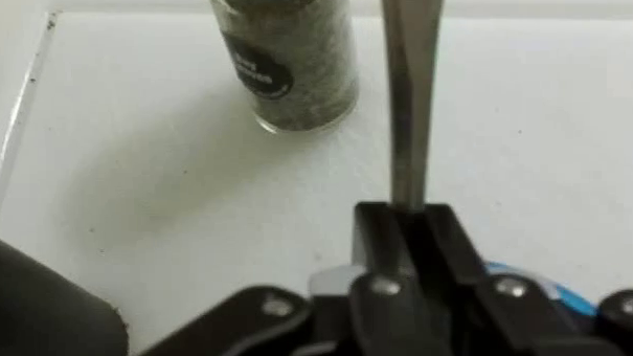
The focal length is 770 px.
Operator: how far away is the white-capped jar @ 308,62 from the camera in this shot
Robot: 244 mm
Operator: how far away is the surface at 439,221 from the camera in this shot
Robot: 159 mm
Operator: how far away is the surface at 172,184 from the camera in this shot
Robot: 288 mm
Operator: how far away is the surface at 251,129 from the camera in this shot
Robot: 294 mm
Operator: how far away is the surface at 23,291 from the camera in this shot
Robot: 198 mm
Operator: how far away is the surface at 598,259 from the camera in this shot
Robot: 259 mm
